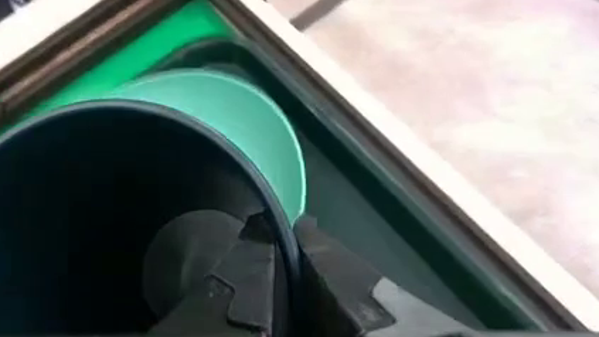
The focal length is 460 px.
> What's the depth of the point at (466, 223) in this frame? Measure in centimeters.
Approx. 32.3 centimeters
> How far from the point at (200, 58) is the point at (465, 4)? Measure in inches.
Approx. 52.5 inches
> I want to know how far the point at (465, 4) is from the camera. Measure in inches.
Approx. 60.6 inches
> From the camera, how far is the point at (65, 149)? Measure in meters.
Approx. 0.112 meters
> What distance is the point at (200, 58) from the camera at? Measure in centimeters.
Approx. 43.8 centimeters
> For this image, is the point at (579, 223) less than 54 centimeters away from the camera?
No
